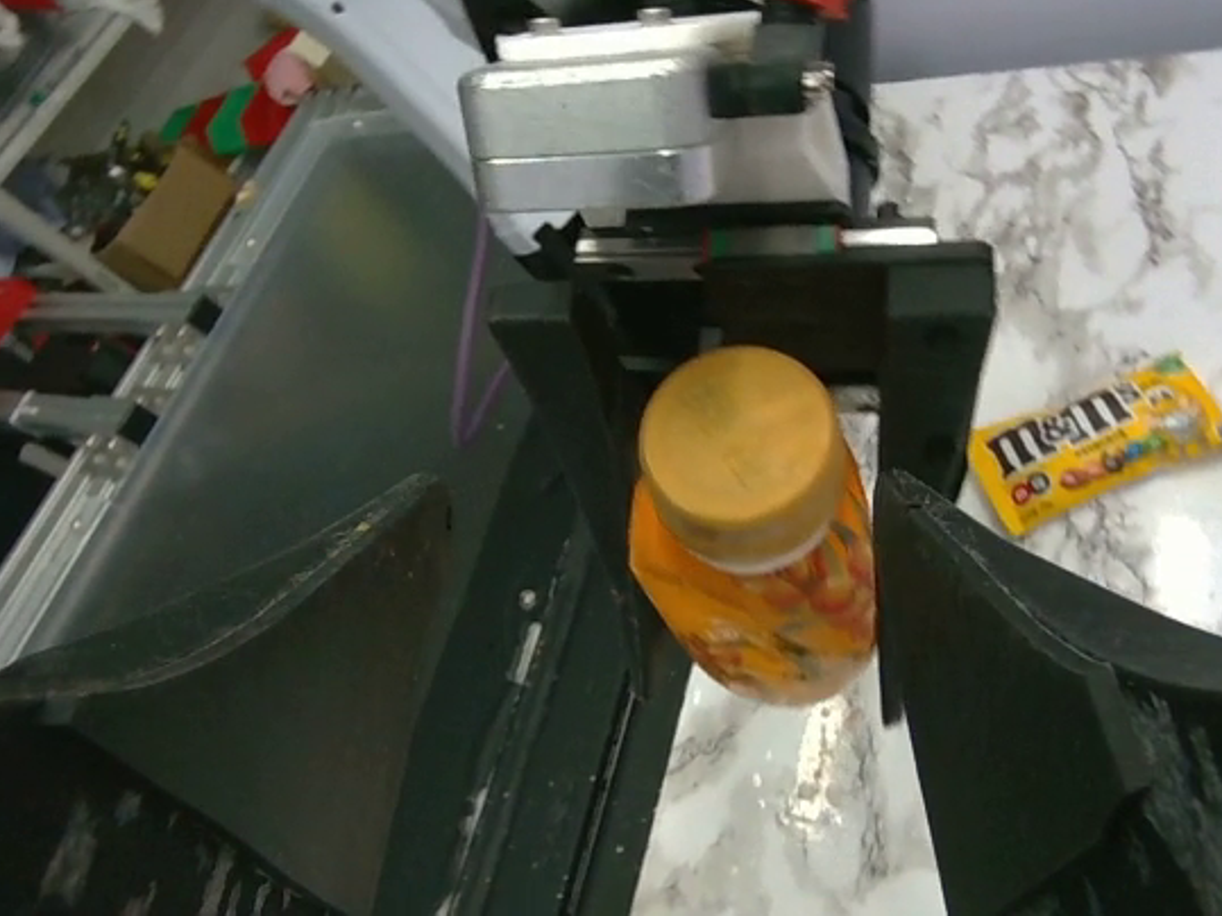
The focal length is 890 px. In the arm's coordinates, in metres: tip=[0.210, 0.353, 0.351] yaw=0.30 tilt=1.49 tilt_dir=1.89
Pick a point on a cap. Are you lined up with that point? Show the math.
Cap: pixel (740, 427)
Going straight down, the gripper lands at: (722, 577)
Gap right in the image ≈ 0.011 m
Gap up in the image ≈ 0.020 m
Image right, in the arm's axes = (cos(yaw), sin(yaw)) = (cos(0.30), sin(0.30)) = (0.955, 0.296)
Image up, in the arm's axes = (-sin(yaw), cos(yaw)) = (-0.296, 0.955)
Move = gap right × image right + gap up × image up = 0.011 × (0.955, 0.296) + 0.020 × (-0.296, 0.955) = (0.005, 0.022) m
New position = tip + move = (0.210, 0.353) + (0.005, 0.022) = (0.215, 0.375) m
Length of the move = √(0.005² + 0.022²) = 0.023 m
Lined up (within 0.02 m)? 0.023 ≥ 0.02, so no
